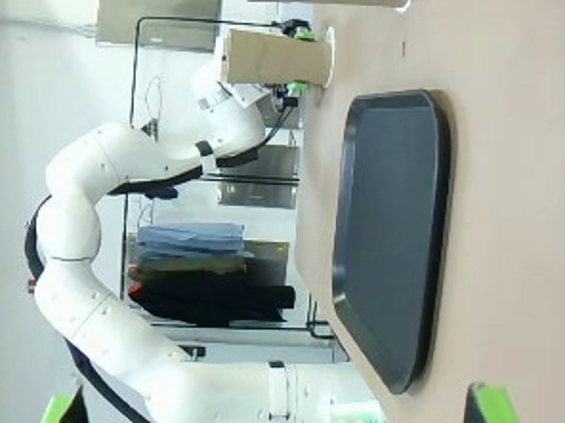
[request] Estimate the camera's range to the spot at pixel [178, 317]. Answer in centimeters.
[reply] approx. 430.0cm
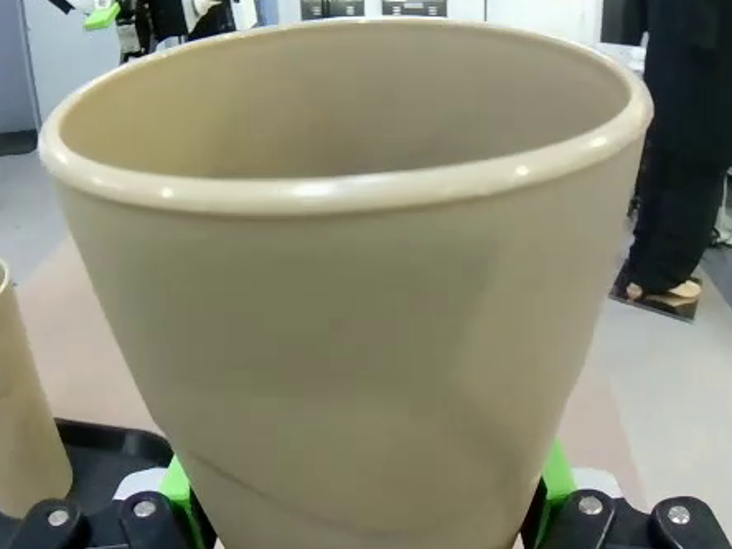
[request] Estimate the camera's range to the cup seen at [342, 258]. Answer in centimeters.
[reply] approx. 5.5cm
